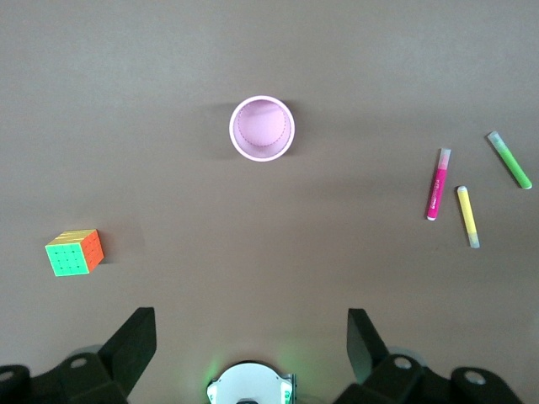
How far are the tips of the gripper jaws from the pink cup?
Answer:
16.5 in.
